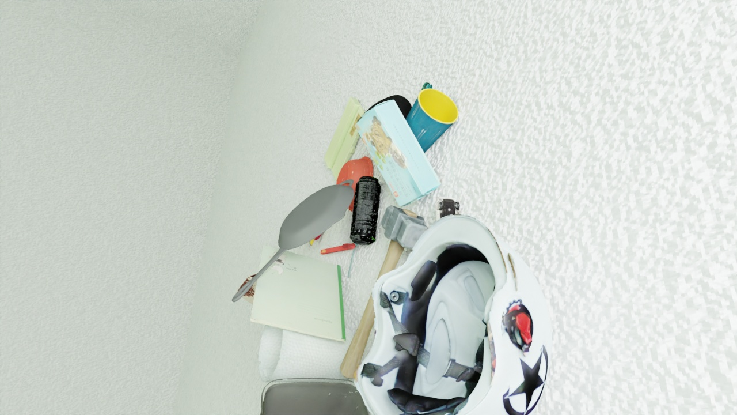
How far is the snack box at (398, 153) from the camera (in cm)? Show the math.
Opposite edges: (370, 108), (421, 197)
Physical span ≈ 17.7 cm
Span in pixels = √((421 - 370)² + (197 - 108)²) = 103 px
Focal length ≈ 530 px
Depth = focal length · physical span / span in pixels = 530 · 17.7 / 103 = 91.1 cm
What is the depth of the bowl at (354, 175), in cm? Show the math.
Opposite edges: (373, 167), (348, 208)
Physical span ≈ 10.9 cm
Span in pixels = √((373 - 348)² + (208 - 167)²) = 48 px
Depth = focal length · physical span / span in pixels = 530 · 10.9 / 48 = 120.4 cm
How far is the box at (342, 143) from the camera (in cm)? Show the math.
Opposite edges: (360, 103), (331, 171)
Physical span ≈ 18.8 cm
Span in pixels = √((360 - 331)² + (171 - 103)²) = 74 px
Depth = focal length · physical span / span in pixels = 530 · 18.8 / 74 = 134.6 cm
